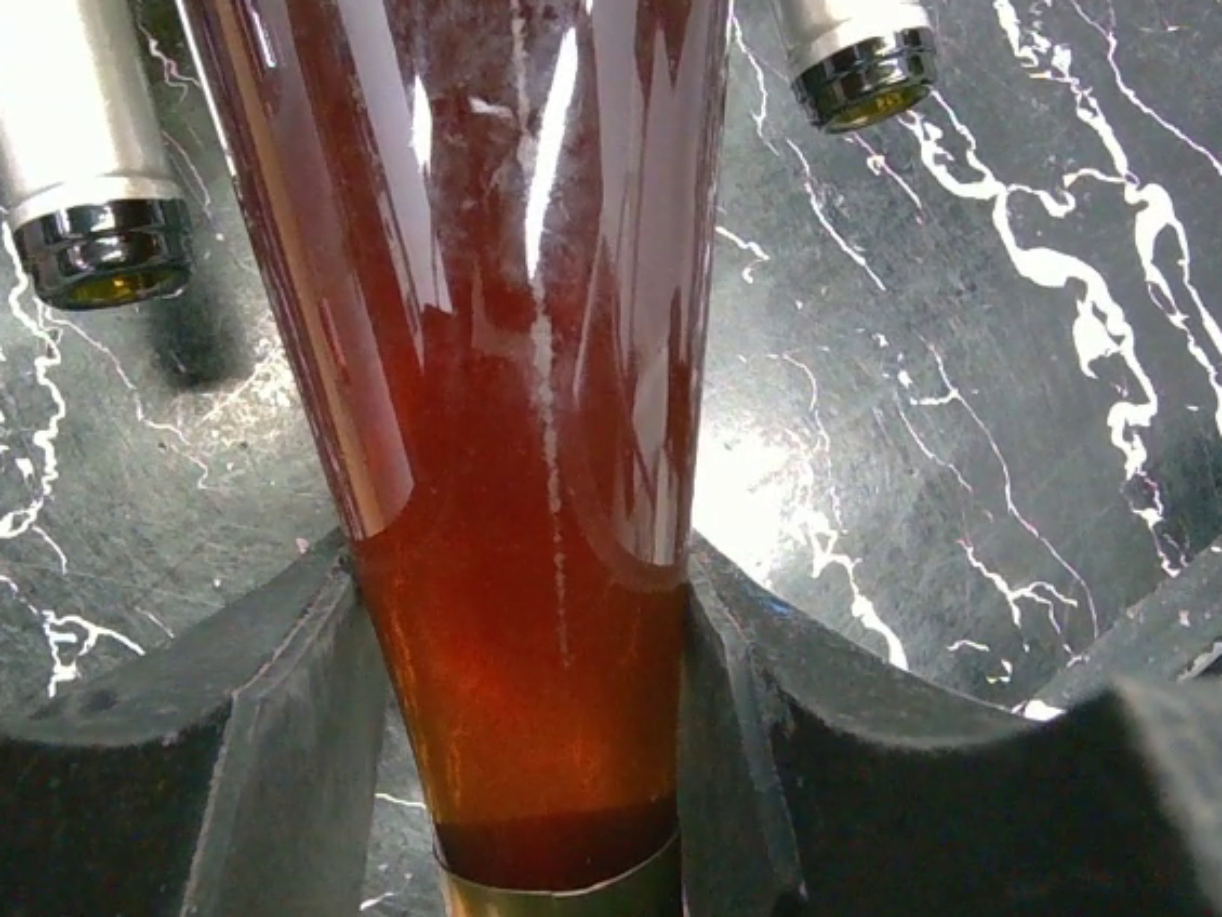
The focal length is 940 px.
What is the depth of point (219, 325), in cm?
24.1
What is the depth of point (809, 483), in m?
0.273
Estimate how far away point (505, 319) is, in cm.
9.1
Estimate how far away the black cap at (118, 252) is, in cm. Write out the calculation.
Actual span: about 2.6 cm
Endpoints: (23, 266), (184, 244)
Span in pixels = sqrt((184 - 23)^2 + (266 - 244)^2) = 162 px
Depth = focal length * actual span / span in pixels = 940 * 2.6 / 162 = 15.1 cm
